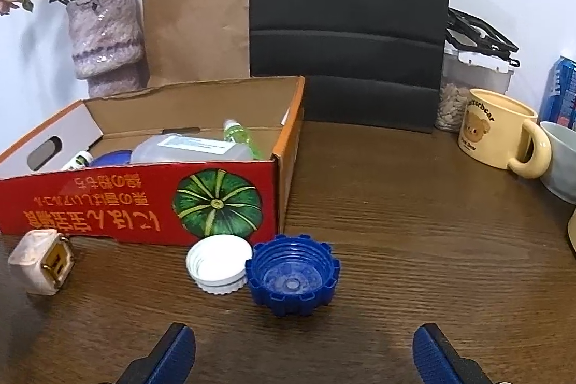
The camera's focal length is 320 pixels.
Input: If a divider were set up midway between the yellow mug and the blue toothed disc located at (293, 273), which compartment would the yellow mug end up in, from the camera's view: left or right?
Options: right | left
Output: right
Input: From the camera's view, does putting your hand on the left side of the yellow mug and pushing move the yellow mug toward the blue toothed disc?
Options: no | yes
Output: no
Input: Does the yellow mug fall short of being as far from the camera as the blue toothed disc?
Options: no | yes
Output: no
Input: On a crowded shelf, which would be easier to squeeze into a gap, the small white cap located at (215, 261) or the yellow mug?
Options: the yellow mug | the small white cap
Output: the small white cap
